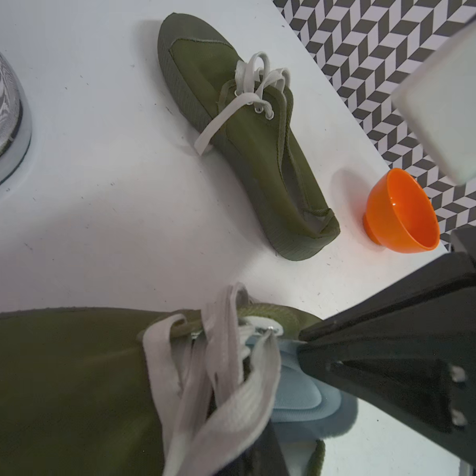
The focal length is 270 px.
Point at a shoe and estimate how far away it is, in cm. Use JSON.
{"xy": [233, 100], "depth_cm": 24.8}
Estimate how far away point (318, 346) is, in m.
0.126
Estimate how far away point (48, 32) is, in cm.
23.6
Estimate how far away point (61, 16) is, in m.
0.249
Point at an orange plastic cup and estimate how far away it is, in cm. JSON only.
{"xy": [386, 219], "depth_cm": 32.6}
